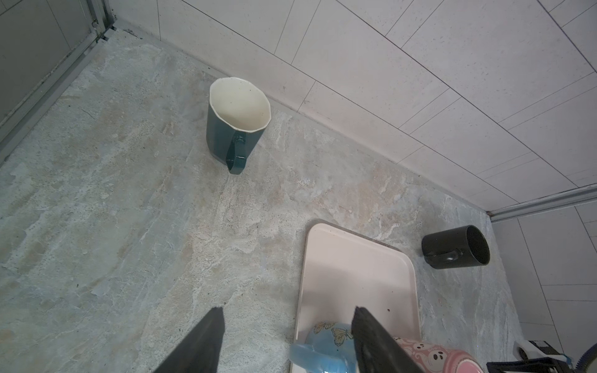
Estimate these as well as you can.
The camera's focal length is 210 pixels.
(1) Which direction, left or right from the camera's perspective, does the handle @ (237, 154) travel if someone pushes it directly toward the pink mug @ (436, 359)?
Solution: right
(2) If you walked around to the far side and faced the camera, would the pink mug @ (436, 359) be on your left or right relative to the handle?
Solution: left
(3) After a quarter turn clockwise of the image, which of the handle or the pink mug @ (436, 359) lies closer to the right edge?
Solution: the handle
